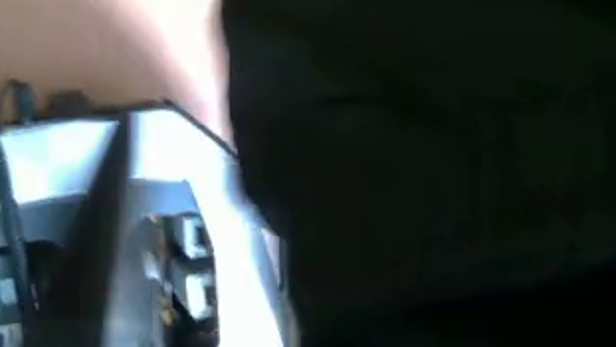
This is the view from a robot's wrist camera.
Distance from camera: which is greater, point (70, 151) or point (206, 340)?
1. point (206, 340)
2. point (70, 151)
1
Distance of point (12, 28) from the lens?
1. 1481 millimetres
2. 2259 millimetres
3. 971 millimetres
3
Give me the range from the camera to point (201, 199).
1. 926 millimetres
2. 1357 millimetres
1
